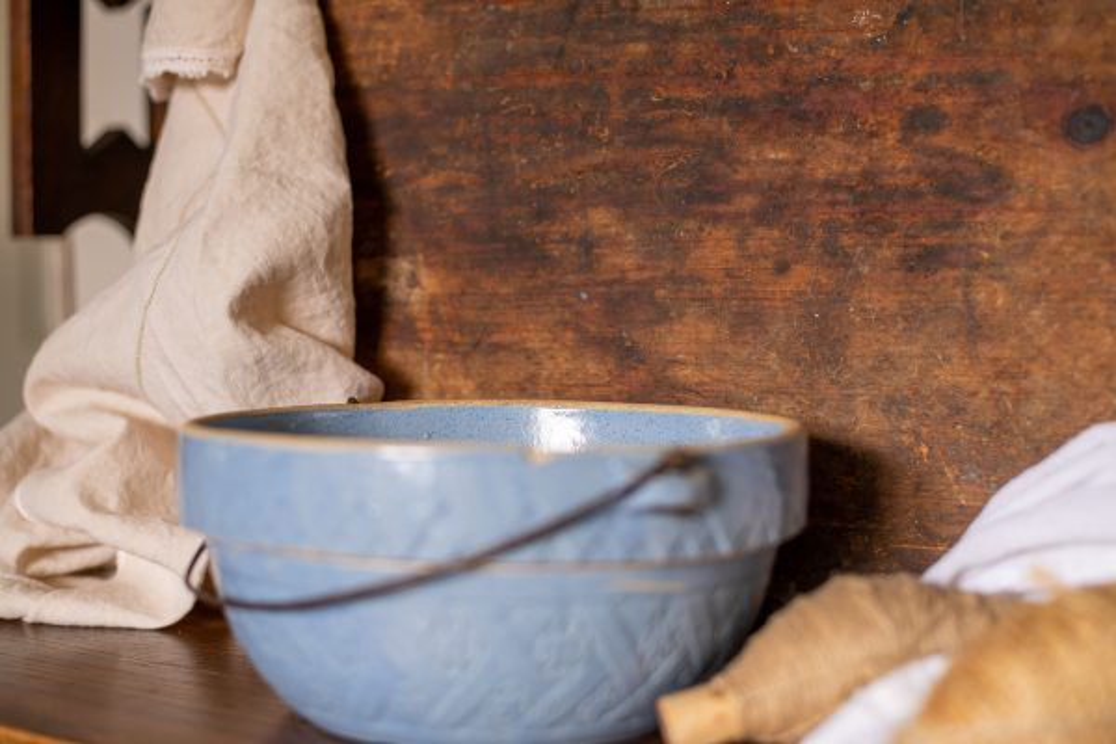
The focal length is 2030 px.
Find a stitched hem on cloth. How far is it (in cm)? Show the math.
Pixel: (185, 67)
Edges: (140, 77), (239, 56)
Size in pixels = sqrt((239 - 140)^2 + (77 - 56)^2) = 101 px
Real size ≈ 5.1 cm
Distance from the camera = focal length * real size / size in pixels = 2030 * 5.1 / 101 = 102.5 cm
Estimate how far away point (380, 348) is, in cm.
104.3
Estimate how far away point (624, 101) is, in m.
0.965
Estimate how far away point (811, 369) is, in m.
0.927
